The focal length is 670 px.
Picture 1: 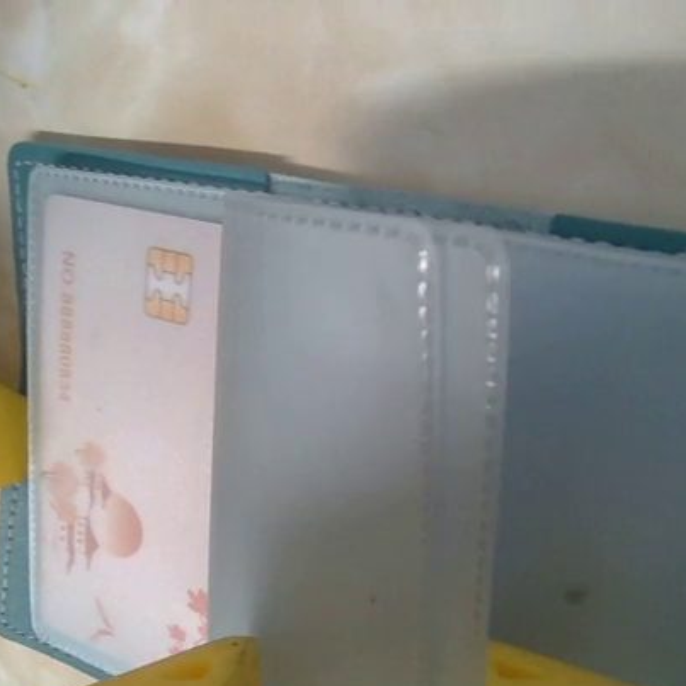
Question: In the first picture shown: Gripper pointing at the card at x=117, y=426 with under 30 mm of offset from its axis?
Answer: No.

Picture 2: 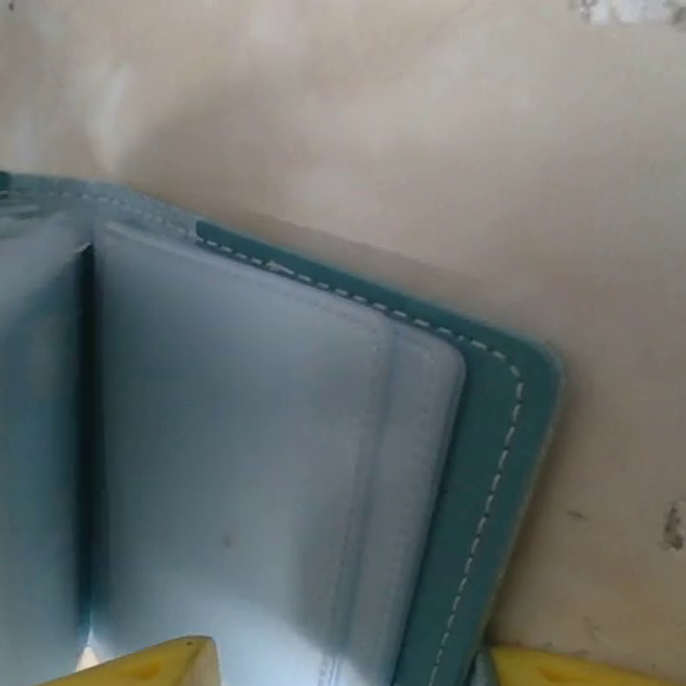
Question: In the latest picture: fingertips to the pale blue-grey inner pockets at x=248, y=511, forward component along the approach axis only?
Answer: Approx. 18 mm.

